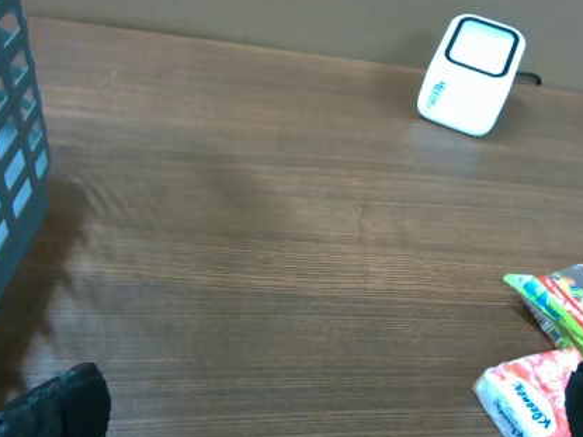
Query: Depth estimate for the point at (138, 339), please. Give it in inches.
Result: 11.6 inches
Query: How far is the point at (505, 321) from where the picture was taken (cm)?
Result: 32.4 centimeters
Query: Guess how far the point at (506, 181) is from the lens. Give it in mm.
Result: 446 millimeters
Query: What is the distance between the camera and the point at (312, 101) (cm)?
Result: 51.4 centimeters
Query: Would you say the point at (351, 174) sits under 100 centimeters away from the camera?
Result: yes
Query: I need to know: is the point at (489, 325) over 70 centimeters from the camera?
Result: no
